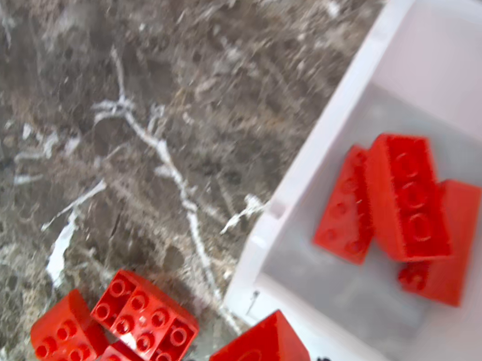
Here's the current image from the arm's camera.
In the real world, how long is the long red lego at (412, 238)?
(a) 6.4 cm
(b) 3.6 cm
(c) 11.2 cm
a
